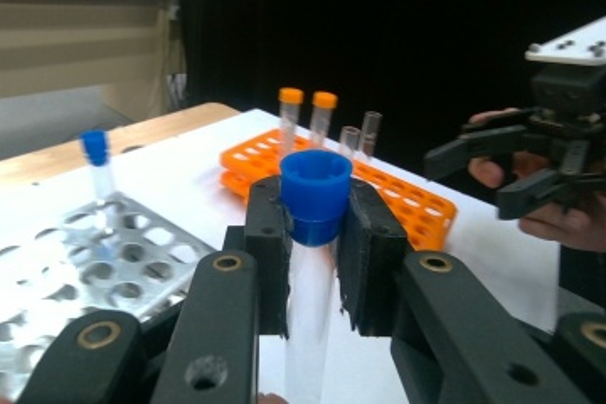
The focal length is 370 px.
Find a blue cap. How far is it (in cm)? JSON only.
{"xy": [315, 186], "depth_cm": 9.0}
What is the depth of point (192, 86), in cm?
149.1
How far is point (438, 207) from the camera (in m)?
0.386
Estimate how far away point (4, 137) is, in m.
1.745
